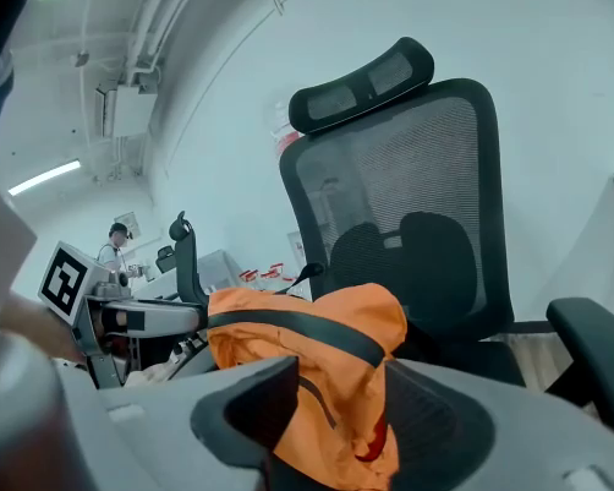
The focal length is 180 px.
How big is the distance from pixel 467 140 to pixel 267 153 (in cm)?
110.5

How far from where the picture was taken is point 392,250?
35.7 cm

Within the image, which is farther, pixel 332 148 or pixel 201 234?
pixel 201 234

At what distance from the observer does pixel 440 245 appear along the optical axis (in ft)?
0.979

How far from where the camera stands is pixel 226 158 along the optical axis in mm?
1423

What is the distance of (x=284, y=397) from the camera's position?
0.240 ft

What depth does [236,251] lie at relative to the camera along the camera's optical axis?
179.8 centimetres

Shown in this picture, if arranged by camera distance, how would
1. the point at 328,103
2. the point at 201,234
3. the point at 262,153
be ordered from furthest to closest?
the point at 201,234
the point at 262,153
the point at 328,103

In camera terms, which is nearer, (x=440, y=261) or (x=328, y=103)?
(x=440, y=261)

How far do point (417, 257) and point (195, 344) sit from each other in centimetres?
162.2

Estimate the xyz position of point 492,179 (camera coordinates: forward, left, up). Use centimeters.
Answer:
(23.5, -33.4, 13.7)

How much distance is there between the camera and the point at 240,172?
1.367 m

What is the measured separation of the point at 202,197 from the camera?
1.920 meters

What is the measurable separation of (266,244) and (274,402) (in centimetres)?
141.7

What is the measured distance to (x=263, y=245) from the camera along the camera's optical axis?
1480mm

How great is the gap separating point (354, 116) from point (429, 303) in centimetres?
46.4

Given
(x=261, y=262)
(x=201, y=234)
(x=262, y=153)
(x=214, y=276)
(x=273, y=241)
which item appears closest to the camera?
(x=262, y=153)

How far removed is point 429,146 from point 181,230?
1.574m

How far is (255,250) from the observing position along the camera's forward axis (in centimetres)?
158.0

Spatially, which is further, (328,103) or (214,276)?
(214,276)

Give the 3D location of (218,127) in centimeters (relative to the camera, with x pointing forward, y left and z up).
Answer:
(137.8, 74.7, 96.9)

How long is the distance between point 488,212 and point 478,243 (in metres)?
0.061

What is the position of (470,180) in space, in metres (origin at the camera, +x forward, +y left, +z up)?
(0.265, -0.303, 0.135)
